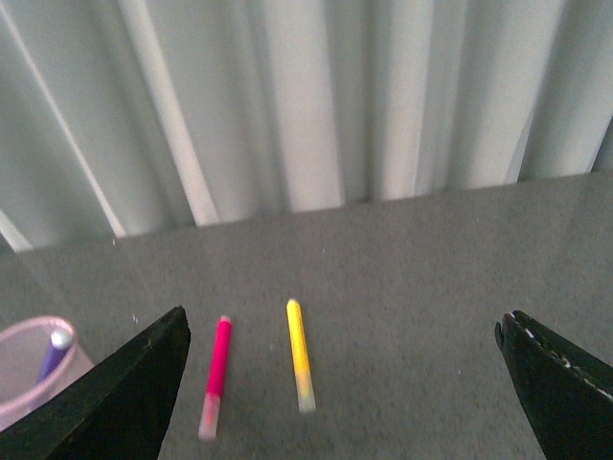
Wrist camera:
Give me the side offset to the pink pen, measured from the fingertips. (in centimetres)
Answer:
Just about 10.3 cm left.
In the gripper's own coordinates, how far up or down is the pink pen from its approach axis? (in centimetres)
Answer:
25.1 cm down in the wrist view.
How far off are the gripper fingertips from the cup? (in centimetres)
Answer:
Around 37.4 cm, I'd say.
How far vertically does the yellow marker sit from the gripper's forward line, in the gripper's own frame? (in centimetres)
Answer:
Offset is 23.7 cm down.
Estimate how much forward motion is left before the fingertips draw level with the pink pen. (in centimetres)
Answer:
19.7 cm or so.
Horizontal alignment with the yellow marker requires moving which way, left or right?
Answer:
Should be left.
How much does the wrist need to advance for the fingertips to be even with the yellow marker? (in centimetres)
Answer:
It's 20.9 cm.
